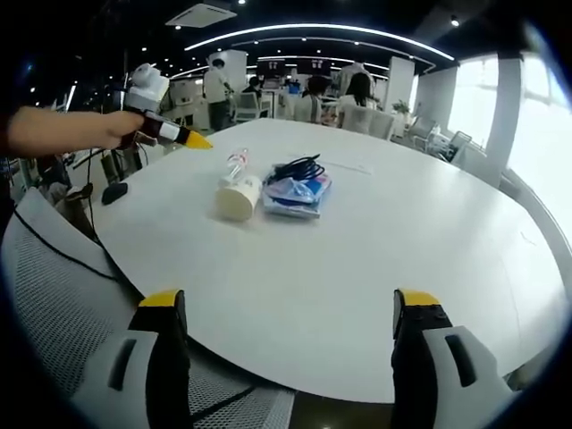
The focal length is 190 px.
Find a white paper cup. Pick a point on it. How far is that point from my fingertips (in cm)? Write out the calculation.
Where the fingertips would meet: at (303, 287), depth ≈ 12.8 cm
White paper cup: at (237, 200), depth ≈ 31.3 cm
Forward = object depth - fingertip depth = 31.3 - 12.8 = 18.5 cm
Right of the fingertips ≈ -9.8 cm
Down from the fingertips ≈ -7.2 cm
Total distance = √(forward² + right² + down²) = √(18.5² + (-9.8)² + (-7.2)²) = 22.1 cm
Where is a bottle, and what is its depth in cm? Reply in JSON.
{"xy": [237, 161], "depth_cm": 43.0}
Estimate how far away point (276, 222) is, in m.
0.34
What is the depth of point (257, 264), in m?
0.26
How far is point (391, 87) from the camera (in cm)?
386.0
